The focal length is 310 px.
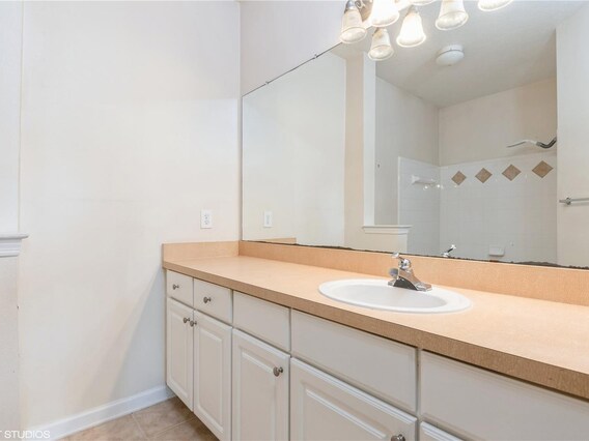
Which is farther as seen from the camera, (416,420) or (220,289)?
(220,289)

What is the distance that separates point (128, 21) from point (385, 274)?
6.35 ft

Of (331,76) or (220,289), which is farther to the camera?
(331,76)

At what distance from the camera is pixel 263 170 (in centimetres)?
217

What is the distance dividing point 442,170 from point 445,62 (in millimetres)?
450

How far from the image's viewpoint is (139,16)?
1.77 meters

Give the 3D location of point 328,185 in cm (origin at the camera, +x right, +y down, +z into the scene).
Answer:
(20, -21, 182)

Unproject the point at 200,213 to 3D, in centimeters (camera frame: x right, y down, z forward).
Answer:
(-61, -4, 201)

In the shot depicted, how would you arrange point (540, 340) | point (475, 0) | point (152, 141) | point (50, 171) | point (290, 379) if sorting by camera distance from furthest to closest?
point (152, 141)
point (50, 171)
point (475, 0)
point (290, 379)
point (540, 340)

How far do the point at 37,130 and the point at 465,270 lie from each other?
1970mm

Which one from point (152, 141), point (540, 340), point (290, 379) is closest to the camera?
point (540, 340)

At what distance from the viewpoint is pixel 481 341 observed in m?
0.61

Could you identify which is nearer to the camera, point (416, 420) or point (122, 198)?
point (416, 420)

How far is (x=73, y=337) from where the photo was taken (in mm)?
1586

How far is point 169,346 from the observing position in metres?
1.79

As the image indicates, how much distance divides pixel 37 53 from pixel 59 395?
1.67 m

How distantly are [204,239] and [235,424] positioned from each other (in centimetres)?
110

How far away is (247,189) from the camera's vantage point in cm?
218

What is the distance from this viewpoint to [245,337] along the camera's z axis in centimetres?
120

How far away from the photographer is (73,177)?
1.57 m

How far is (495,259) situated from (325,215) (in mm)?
906

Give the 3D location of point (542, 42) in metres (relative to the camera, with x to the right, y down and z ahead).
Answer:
(0.82, -0.59, 1.01)

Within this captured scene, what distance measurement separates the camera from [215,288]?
1.37 meters
